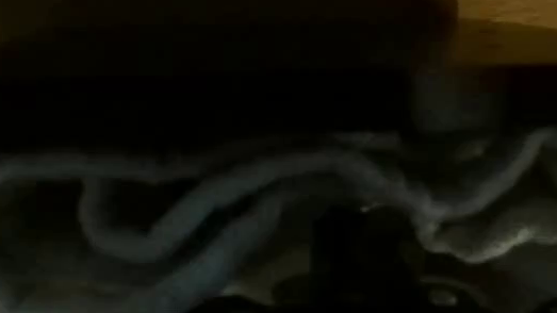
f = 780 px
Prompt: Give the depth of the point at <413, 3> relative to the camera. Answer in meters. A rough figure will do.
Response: 0.25 m

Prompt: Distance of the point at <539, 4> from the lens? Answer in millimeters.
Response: 258 mm

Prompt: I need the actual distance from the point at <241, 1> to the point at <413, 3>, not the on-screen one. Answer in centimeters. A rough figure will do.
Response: 6 cm

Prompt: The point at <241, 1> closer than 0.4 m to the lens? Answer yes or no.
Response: Yes

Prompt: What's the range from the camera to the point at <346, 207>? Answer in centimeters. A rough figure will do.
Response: 17 cm

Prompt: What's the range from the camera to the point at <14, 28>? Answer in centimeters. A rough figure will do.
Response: 24 cm

